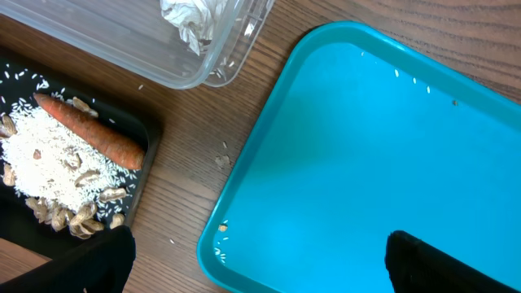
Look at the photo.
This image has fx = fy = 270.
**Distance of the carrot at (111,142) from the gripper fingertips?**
about 8.4in

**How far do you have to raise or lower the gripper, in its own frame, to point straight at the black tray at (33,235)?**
6.1in down

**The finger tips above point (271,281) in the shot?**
yes

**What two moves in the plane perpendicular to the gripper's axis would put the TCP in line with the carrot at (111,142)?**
5.6in left; 1.3in down

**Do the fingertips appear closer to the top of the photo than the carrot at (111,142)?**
no

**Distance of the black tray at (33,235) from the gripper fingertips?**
about 13.6in

